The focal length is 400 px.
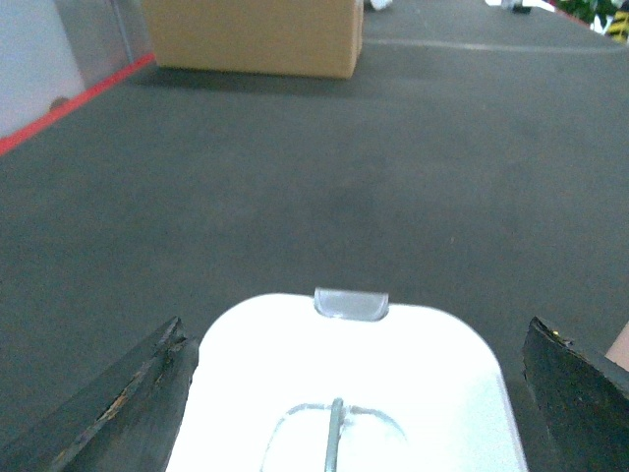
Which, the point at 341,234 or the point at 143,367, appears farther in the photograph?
the point at 341,234

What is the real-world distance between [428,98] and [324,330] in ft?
2.074

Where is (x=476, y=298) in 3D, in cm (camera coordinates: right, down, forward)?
(14.5, 5.1, 37.9)

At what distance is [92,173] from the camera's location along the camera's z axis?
55.8 centimetres

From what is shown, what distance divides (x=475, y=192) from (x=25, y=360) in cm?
51.6

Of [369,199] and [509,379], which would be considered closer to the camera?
[509,379]

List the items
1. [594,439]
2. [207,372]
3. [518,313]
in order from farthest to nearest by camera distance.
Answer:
[518,313] > [207,372] > [594,439]

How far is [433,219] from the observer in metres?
0.477

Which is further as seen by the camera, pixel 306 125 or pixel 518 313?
pixel 306 125

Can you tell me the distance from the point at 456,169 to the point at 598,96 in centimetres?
49.8

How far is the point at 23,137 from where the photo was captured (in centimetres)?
65.9

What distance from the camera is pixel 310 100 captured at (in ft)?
2.564

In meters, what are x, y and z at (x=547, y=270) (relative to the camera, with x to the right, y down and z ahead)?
(0.231, 0.027, 0.409)

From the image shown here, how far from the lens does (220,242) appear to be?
44.2 centimetres

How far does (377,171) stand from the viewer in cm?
56.7

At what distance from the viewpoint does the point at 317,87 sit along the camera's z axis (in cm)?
84.5

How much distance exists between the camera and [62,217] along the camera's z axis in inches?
18.77

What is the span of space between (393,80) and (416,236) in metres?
0.572

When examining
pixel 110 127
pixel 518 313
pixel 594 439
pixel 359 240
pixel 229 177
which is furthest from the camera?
pixel 110 127

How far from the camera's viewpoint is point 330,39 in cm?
83.0

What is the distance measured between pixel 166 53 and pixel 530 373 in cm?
102.1

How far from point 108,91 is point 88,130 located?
197 millimetres

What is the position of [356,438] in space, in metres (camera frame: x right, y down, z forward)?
(0.022, 0.131, 0.269)
